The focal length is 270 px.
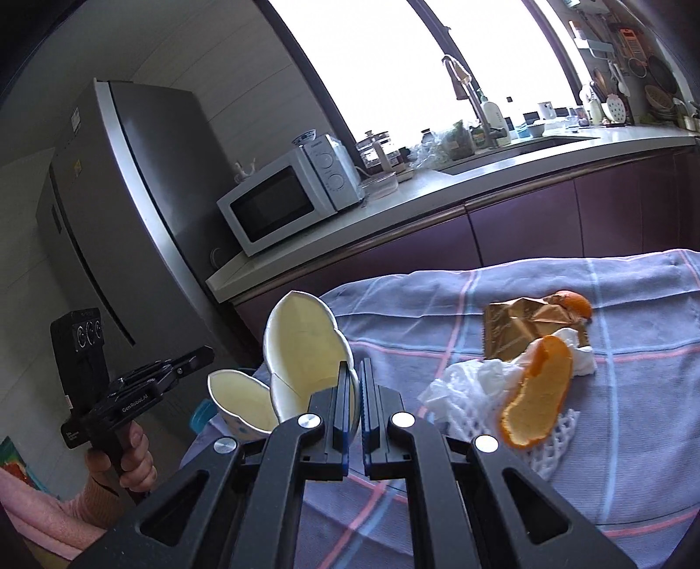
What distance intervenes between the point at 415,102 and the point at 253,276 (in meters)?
1.056

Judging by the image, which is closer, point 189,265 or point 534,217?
point 534,217

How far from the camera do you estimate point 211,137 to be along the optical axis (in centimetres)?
96.4

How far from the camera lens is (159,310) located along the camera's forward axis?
71.9cm

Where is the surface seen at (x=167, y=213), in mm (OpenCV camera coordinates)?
(-579, -281, 666)

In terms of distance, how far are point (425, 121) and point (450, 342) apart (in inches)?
43.36

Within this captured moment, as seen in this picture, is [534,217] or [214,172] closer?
[534,217]

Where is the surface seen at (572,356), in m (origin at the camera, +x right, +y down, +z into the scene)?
(0.153, 0.037, 0.138)

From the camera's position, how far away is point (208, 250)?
0.816 metres

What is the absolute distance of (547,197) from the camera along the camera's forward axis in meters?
0.506

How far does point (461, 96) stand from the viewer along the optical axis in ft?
2.109

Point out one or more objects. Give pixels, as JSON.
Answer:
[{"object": "steel fridge", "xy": [127, 210]}]

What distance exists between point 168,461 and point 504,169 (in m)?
2.008

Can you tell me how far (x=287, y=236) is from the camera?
33.90 inches

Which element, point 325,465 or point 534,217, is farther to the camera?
point 534,217

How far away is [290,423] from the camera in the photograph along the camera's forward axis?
77mm

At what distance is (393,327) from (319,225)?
572 mm

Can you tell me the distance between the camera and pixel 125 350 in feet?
2.867
